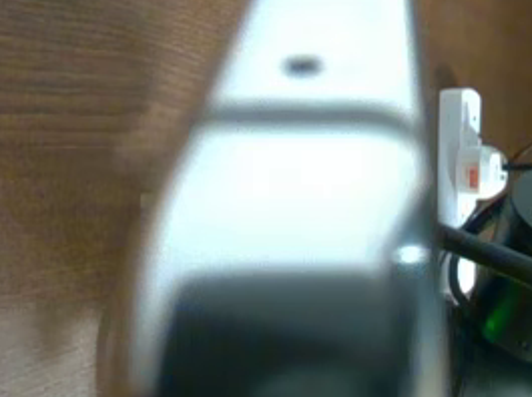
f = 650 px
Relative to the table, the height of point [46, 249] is 0.000 m.
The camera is 0.255 m above the table.
